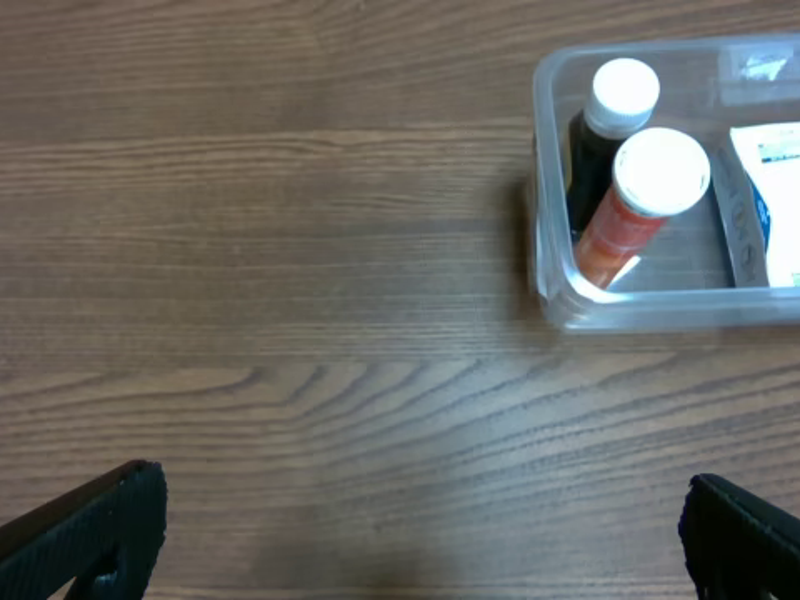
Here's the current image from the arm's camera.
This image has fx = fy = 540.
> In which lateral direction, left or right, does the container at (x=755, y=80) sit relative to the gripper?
right
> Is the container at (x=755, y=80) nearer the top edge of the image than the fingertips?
yes
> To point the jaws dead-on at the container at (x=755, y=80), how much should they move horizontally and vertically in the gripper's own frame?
right 17.2 centimetres; up 5.3 centimetres
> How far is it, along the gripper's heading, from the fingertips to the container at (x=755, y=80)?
22.9 centimetres
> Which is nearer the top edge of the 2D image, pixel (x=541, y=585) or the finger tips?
the finger tips
